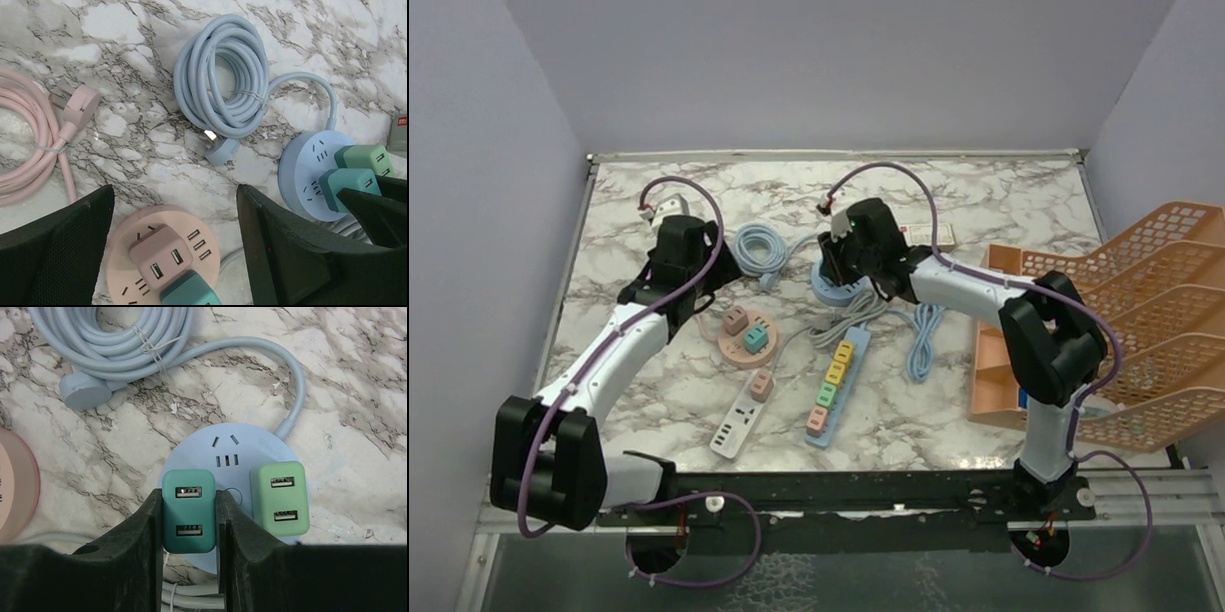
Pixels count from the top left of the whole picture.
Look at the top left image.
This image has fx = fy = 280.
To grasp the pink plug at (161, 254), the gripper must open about 3.9 cm.
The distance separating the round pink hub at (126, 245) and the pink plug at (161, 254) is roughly 5.0 cm.
